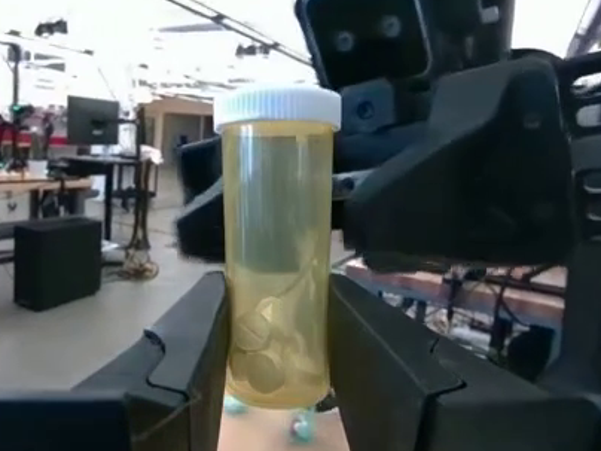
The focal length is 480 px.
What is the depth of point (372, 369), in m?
0.075
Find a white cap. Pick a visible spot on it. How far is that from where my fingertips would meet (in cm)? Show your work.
Where the fingertips would meet: at (284, 298), depth: about 11.0 cm
White cap: at (277, 107), depth: about 9.3 cm
Forward = object depth - fingertip depth = 9.3 - 11.0 = -1.7 cm
Right of the fingertips: about -0.3 cm
Down from the fingertips: about -3.9 cm
Distance = sqrt(forward^2 + right^2 + down^2) = sqrt((-1.7)^2 + (-0.3)^2 + (-3.9)^2) = 4.3 cm
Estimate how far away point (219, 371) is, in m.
0.084
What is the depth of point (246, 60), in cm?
551.0
